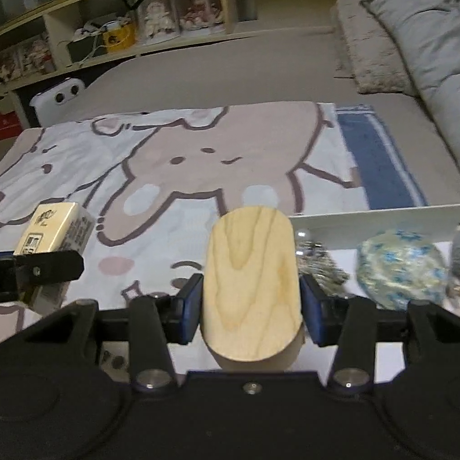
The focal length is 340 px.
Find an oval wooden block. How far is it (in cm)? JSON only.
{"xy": [251, 299], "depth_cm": 12.1}
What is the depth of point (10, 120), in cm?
130.4
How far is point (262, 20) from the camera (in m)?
1.196
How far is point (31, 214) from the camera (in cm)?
45.7
